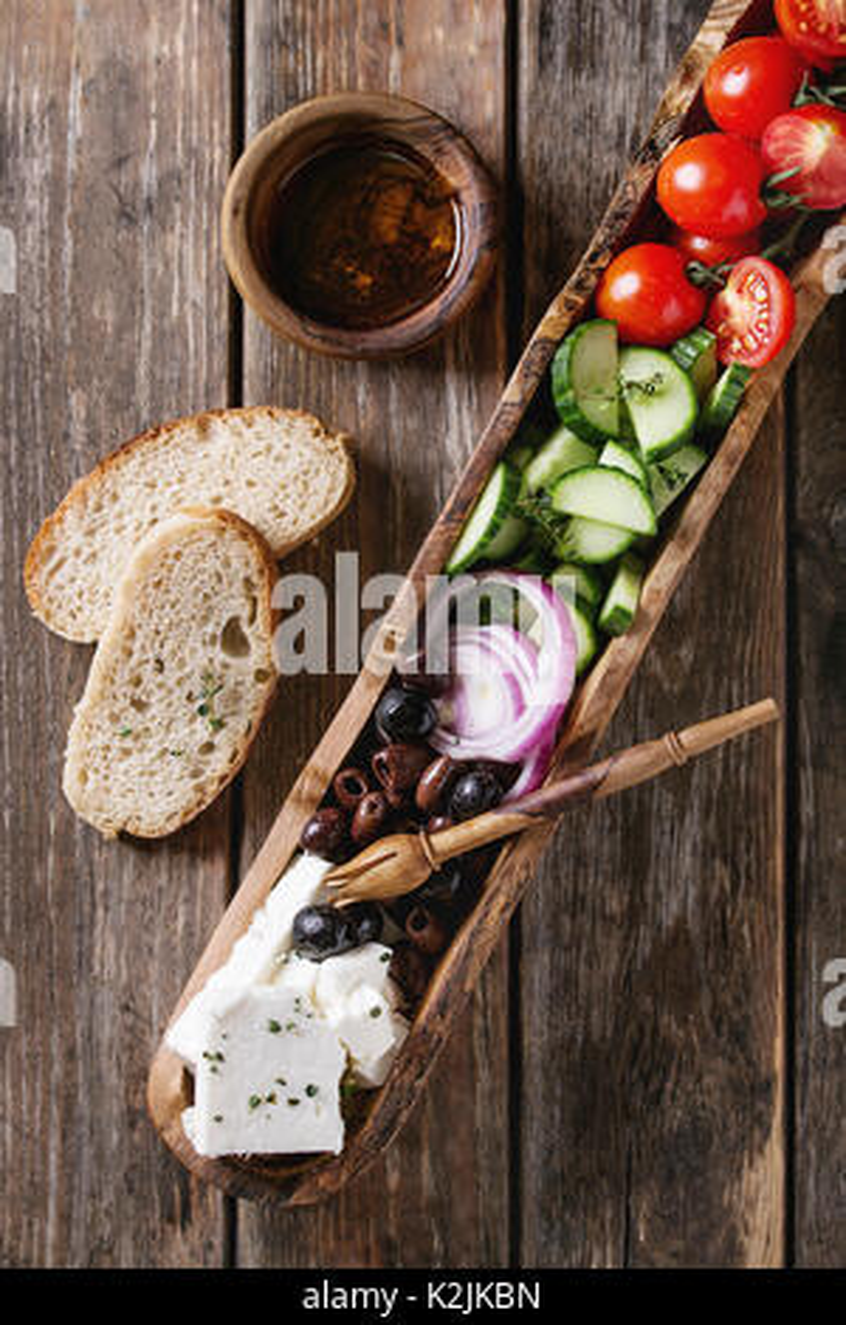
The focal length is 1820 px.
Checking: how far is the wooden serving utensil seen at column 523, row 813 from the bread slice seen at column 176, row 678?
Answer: I get 125 mm.
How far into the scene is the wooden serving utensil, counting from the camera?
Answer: About 530 mm.
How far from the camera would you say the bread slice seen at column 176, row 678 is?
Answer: Roughly 579 mm from the viewpoint.
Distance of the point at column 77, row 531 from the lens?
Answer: The point at column 77, row 531 sits about 587 mm away.
